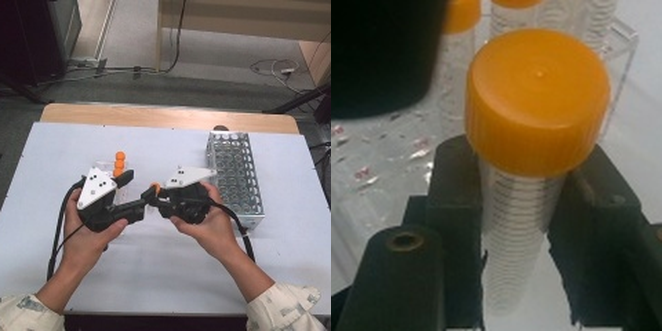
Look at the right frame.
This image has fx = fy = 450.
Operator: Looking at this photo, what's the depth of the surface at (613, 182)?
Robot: About 8.4 centimeters
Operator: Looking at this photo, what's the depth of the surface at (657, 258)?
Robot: About 6.8 centimeters
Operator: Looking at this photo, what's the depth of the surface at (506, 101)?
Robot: About 6.0 centimeters
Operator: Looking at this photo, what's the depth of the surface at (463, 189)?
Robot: About 8.1 centimeters
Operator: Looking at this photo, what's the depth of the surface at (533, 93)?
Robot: About 6.1 centimeters
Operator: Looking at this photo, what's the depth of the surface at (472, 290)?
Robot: About 7.8 centimeters
